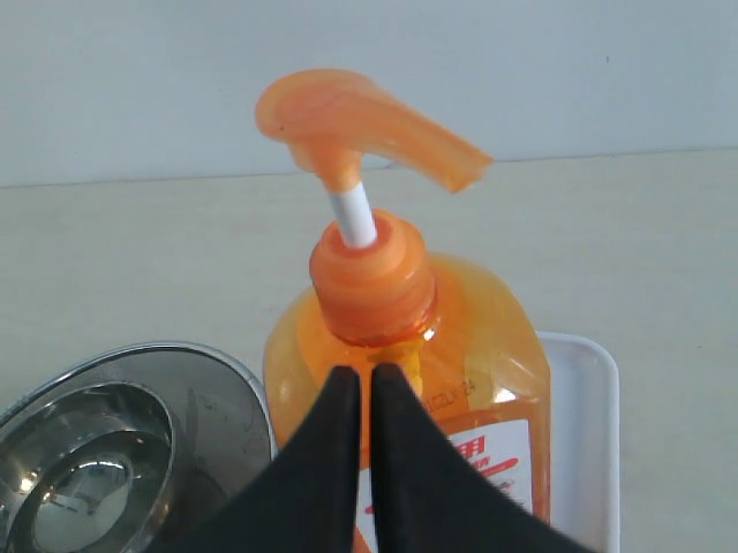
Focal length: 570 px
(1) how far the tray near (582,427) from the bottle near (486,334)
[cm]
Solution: approx 23.7 cm
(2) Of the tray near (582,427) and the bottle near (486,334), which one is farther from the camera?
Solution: That would be the tray.
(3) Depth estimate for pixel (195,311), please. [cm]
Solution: Roughly 54.7 cm.
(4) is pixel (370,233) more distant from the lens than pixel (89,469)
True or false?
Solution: false
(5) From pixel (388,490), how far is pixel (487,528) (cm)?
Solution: roughly 1.5 cm
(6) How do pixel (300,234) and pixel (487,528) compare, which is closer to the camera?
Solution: Pixel (487,528), I think.
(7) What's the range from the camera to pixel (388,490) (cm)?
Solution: It's roughly 7.4 cm from the lens.
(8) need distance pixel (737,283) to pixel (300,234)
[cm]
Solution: Straight line: 39.4 cm.
